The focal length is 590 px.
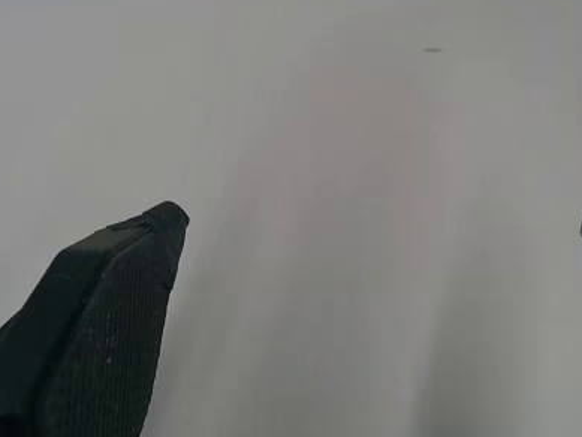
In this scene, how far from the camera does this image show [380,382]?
0.533ft

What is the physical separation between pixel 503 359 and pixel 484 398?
0.042 ft

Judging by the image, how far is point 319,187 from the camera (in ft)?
0.650

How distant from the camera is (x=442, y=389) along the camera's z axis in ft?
0.528

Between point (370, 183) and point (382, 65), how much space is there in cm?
5.9

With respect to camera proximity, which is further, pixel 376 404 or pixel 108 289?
pixel 376 404

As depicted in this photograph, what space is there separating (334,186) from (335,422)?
3.02 inches

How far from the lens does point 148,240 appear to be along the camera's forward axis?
0.089m

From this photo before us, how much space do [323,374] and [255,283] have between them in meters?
0.034

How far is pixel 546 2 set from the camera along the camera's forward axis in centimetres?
24.9

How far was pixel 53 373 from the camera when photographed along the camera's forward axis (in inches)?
2.50

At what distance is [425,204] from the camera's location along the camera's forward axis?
0.633 ft

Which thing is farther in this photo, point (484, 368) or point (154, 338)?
point (484, 368)

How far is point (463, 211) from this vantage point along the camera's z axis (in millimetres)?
191

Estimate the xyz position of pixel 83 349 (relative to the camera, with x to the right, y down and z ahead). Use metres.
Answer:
(-0.023, 0.014, 0.068)

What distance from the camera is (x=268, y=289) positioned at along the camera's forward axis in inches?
6.95

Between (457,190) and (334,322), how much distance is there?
0.207 ft

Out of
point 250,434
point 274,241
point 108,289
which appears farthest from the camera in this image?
point 274,241

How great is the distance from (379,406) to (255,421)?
33mm

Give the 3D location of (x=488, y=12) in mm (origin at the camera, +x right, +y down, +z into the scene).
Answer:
(86, -90, 247)

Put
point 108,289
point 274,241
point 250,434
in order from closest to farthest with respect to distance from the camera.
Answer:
1. point 108,289
2. point 250,434
3. point 274,241

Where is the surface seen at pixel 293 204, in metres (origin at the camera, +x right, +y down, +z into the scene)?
(0.001, -0.005, 0.194)
